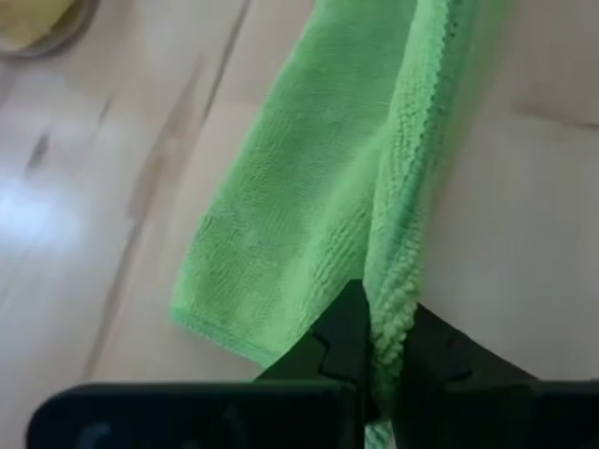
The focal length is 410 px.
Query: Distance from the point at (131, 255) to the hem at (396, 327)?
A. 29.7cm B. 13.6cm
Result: B
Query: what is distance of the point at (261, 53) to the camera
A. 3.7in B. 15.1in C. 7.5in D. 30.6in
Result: C
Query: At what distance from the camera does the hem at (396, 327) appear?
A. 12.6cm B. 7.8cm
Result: B
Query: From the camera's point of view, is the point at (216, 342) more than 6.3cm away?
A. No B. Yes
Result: B
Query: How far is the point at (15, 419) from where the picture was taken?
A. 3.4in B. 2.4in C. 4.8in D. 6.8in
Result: D
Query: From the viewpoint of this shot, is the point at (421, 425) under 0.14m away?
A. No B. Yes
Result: B
